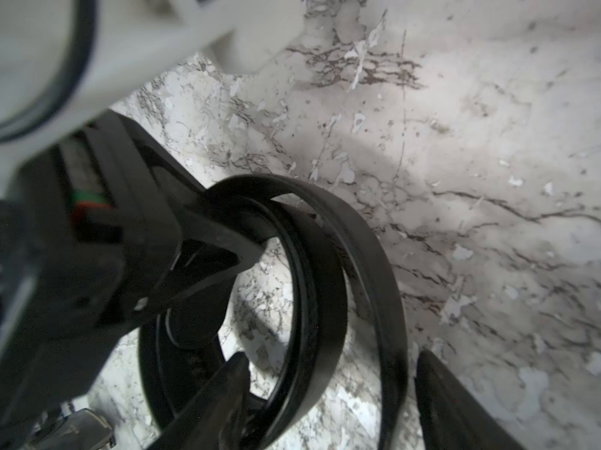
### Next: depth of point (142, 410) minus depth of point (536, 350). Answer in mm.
~135 mm.

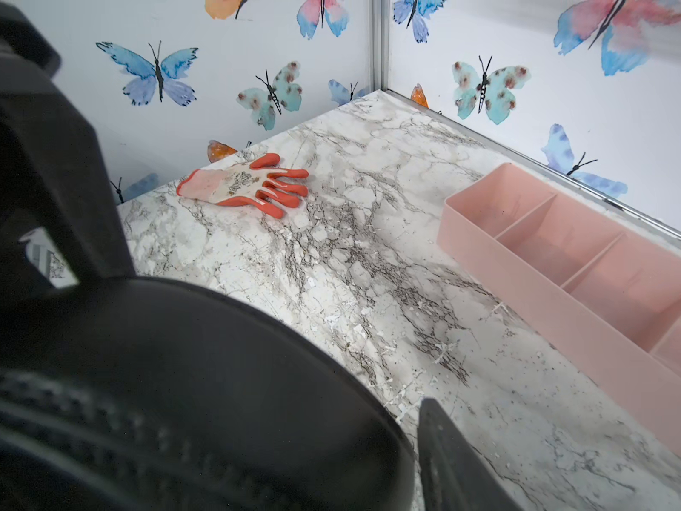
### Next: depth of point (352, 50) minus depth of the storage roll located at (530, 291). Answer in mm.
~361 mm.

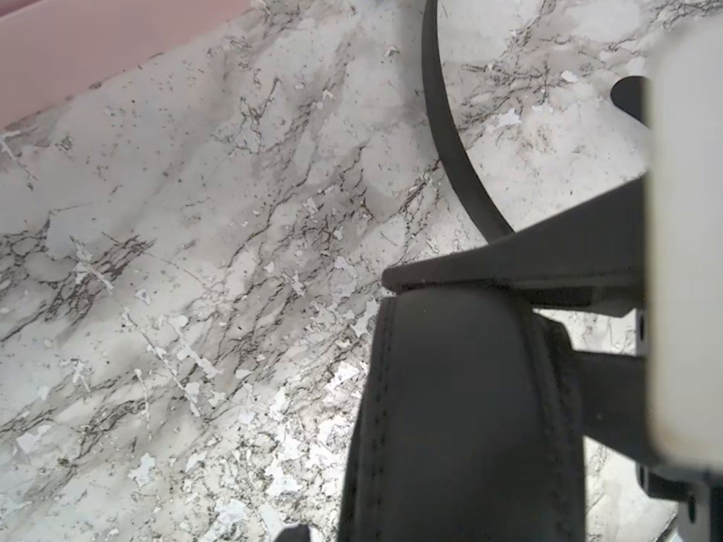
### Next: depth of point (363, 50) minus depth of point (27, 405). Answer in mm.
~73 mm.

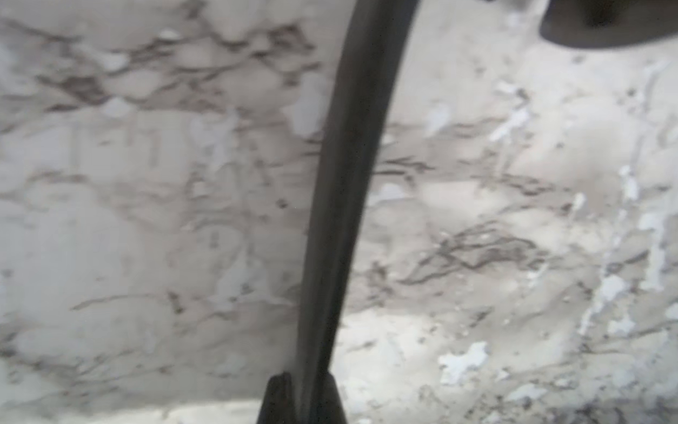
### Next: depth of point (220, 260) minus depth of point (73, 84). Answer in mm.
~22 mm.

